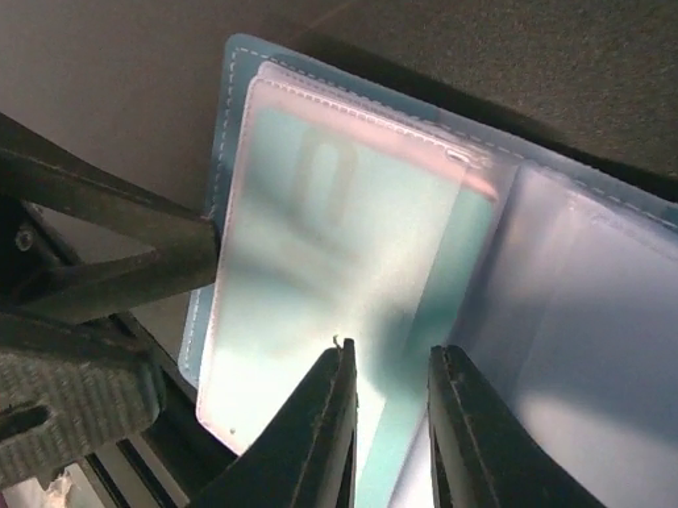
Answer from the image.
In the tool frame, the teal card @ (468, 259) is offset from the fingertips by 13 mm right, 21 mm up and 6 mm forward.
Measured at the fingertips, my distance to the holder @ (647, 311) is 45 mm.
